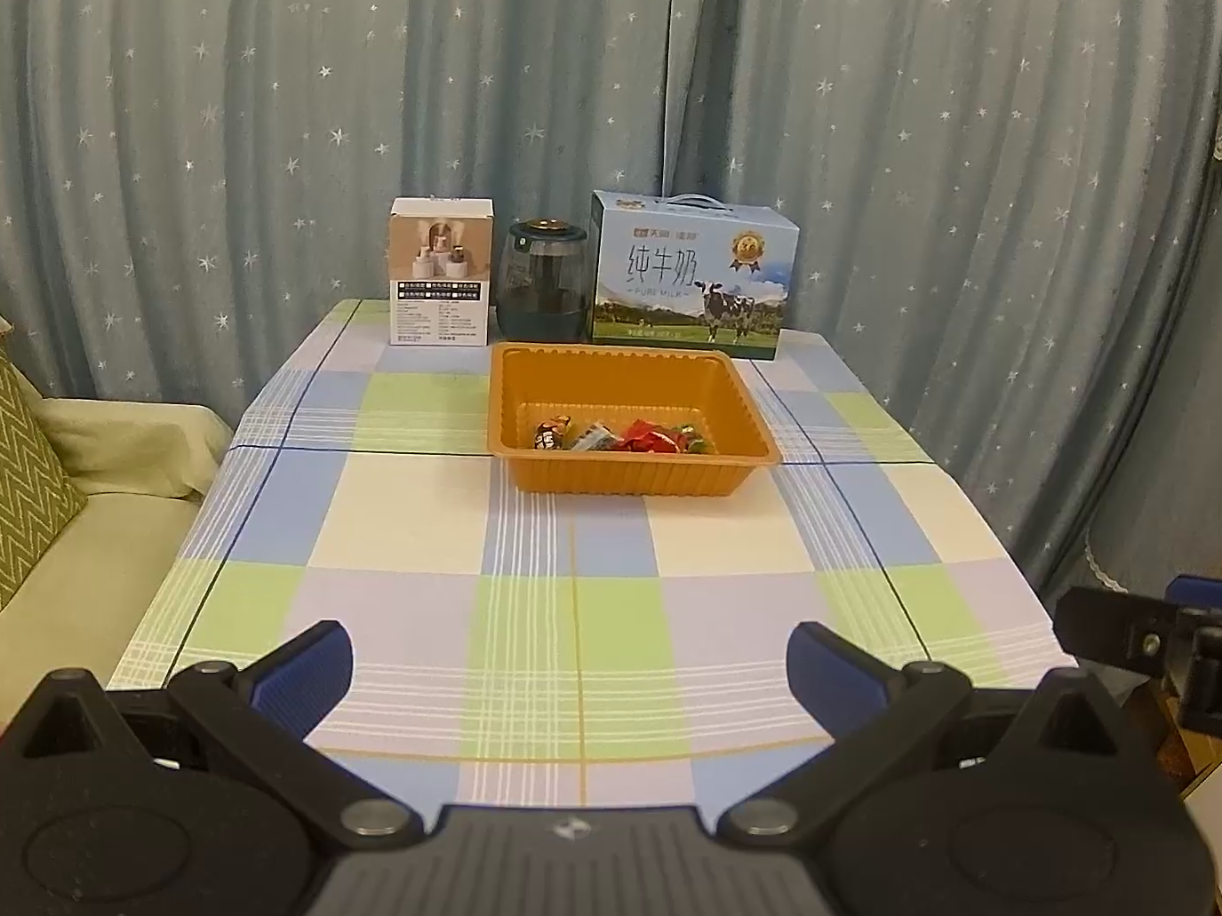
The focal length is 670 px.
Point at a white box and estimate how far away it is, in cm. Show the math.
Pixel: (443, 238)
Endpoints: (388, 271), (489, 271)
Size in pixels = 489 − 388 = 101 px
True size ≈ 13.1 cm
Distance from the camera = focal length × true size / size in pixels = 670 × 13.1 / 101 = 86.9 cm
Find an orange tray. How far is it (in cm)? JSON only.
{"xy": [615, 386], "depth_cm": 75.0}
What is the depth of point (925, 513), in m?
0.641
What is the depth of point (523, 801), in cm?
36.5
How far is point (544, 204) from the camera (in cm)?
104.3
